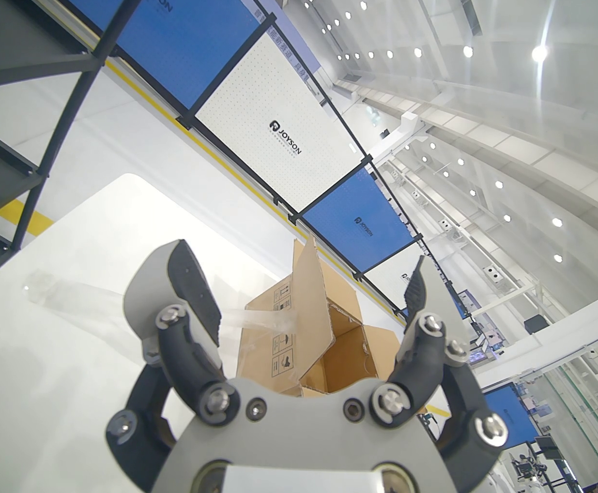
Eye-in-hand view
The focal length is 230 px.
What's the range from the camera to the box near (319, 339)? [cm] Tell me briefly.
The distance from the camera to the box near (319, 339) is 30.6 cm.
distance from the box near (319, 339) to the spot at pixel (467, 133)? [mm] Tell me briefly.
The box near (319, 339) and the spot at pixel (467, 133) sit about 7150 mm from each other.
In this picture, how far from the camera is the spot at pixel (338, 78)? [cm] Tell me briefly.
In camera coordinates, the spot at pixel (338, 78) has a depth of 683.0 cm.
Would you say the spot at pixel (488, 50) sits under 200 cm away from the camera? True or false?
False.
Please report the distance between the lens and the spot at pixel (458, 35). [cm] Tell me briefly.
The camera is separated from the spot at pixel (458, 35) by 431.9 cm.
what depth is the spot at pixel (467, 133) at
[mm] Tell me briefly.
The estimated depth of the spot at pixel (467, 133) from the camera is 5380 mm.
